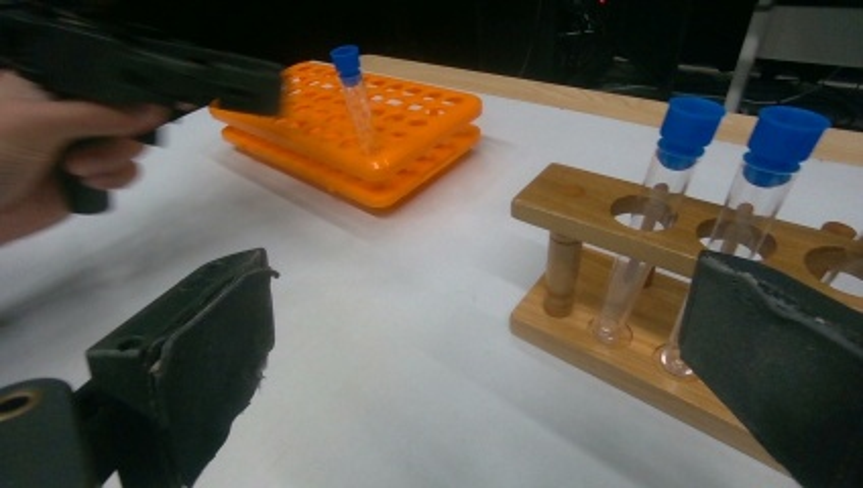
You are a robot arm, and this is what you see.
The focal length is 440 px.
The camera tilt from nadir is 50°.
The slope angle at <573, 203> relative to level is 1°.
